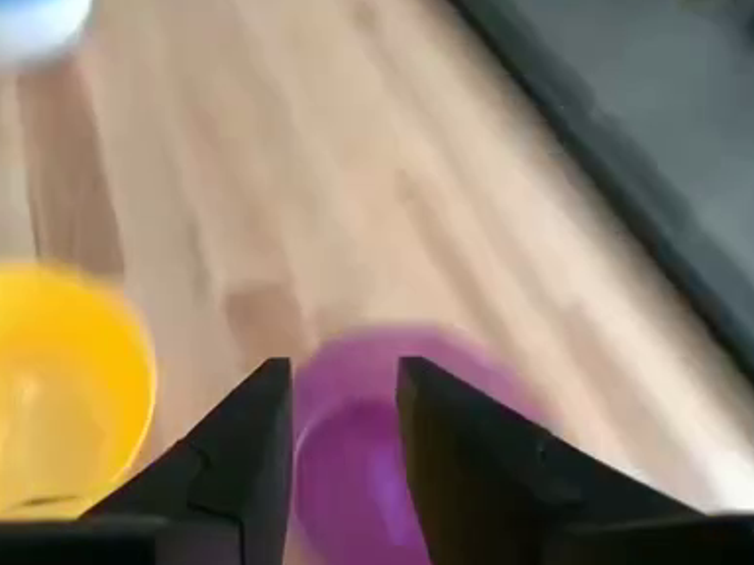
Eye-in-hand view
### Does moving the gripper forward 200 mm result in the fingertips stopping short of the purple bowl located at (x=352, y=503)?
No

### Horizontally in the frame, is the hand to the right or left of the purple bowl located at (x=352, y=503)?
Left

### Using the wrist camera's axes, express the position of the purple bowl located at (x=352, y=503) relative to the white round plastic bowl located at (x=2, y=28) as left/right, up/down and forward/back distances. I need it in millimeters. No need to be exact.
203 mm right, then 251 mm down, then 110 mm back

